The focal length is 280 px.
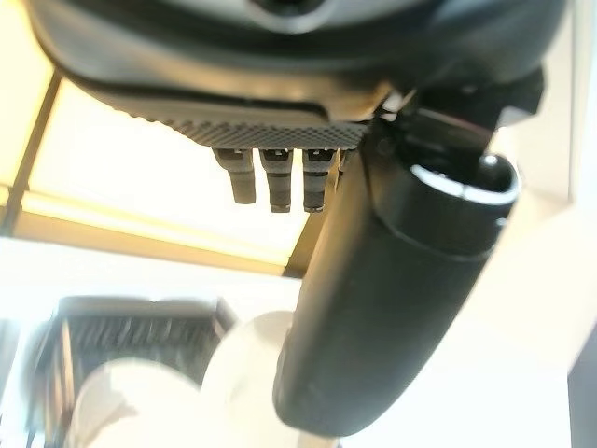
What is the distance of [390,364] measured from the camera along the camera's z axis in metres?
0.076

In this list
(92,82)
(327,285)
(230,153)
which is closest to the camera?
(92,82)

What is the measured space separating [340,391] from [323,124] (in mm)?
74

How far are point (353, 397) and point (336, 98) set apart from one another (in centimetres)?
8.0

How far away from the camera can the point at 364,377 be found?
8.0 cm

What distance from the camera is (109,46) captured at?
4.3 cm

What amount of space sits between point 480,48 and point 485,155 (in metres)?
0.024

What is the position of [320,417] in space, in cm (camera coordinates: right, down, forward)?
(0.2, 5.7, 9.2)

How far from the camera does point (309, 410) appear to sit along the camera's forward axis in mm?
92

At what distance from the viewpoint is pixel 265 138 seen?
76 millimetres

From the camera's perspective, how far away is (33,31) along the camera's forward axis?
4.1 cm

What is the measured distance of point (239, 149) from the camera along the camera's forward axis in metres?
0.092

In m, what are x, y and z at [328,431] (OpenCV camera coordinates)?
(0.005, 0.065, 0.096)

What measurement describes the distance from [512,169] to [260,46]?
56 mm

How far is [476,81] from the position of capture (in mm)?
47

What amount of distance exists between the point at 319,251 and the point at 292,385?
4.6 cm

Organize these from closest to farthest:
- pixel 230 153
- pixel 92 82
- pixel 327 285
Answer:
1. pixel 92 82
2. pixel 327 285
3. pixel 230 153

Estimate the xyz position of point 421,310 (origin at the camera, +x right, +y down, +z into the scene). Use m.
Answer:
(0.025, 0.017, 0.066)

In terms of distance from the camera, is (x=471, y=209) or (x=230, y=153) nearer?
(x=471, y=209)

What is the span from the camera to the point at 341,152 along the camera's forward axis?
0.354 feet

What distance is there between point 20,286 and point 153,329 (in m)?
0.146

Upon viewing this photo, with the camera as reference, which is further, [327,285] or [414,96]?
[327,285]

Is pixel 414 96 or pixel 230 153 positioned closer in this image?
pixel 414 96
